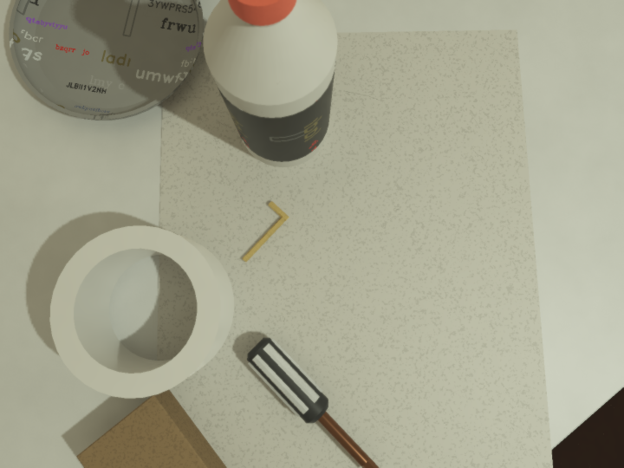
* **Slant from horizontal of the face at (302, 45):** 57°
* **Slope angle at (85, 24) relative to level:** 0°
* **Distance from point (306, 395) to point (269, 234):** 0.11 m
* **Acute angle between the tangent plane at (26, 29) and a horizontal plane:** 33°
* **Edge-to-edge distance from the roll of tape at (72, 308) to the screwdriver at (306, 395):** 0.02 m
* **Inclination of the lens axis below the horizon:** 83°
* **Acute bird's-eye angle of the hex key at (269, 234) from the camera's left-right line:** 47°
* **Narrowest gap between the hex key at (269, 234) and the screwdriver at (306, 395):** 0.06 m
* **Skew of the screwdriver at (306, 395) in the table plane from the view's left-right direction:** 46°
